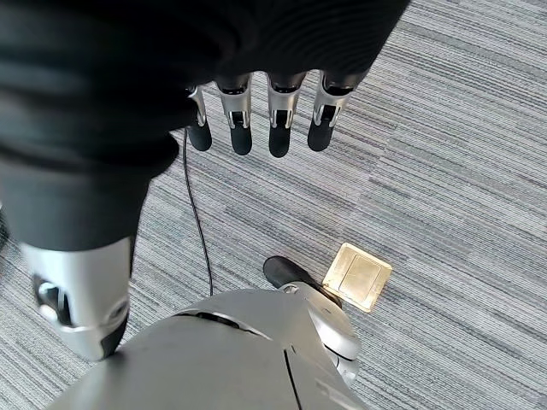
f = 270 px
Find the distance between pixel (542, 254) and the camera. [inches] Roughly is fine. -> Approximately 20 in.
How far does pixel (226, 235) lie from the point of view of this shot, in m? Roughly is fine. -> Pixel (226, 235) sits about 0.60 m away.
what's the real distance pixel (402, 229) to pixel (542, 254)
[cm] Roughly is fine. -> Around 26 cm.
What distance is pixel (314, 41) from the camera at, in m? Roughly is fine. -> About 0.07 m from the camera.
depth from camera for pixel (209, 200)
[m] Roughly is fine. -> About 0.61 m from the camera.
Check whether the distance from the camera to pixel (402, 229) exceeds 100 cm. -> no
